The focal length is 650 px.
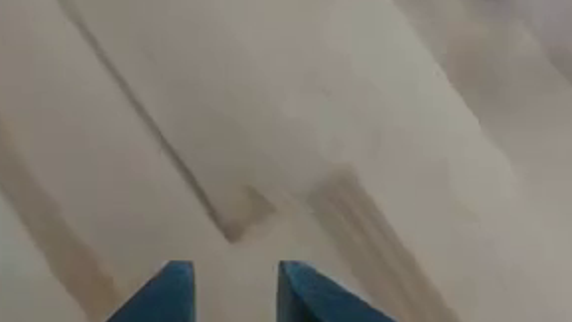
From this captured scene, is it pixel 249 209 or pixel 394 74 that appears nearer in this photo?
pixel 249 209

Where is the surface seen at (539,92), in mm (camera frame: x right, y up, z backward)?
(80, 22, -222)

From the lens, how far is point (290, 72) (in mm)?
197

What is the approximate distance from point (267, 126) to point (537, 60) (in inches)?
3.71

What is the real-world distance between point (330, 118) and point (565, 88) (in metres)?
0.081

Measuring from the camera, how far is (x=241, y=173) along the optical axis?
187mm

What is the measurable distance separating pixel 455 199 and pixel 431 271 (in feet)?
0.077

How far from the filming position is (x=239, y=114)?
0.623ft

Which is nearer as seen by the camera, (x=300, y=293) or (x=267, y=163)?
(x=300, y=293)

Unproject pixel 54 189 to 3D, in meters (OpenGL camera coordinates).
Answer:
(-0.063, -0.008, -0.170)

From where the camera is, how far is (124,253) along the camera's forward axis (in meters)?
0.173

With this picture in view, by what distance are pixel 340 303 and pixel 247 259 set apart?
0.095 m

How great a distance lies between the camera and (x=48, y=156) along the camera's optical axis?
17.1 centimetres

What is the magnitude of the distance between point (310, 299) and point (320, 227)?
0.101 meters

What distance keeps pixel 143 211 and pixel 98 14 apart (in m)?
0.058

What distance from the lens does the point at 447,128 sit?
0.688ft

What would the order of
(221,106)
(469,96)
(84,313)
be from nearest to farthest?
(84,313)
(221,106)
(469,96)

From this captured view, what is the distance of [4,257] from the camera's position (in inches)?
6.41

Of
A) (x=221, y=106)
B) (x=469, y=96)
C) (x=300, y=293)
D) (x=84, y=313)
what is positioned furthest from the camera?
(x=469, y=96)

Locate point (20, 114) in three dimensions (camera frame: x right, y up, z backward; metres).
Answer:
(-0.073, 0.013, -0.171)

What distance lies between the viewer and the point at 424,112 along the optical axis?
0.208 meters

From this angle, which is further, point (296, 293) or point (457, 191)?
point (457, 191)

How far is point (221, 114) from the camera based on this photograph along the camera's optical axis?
0.188 m
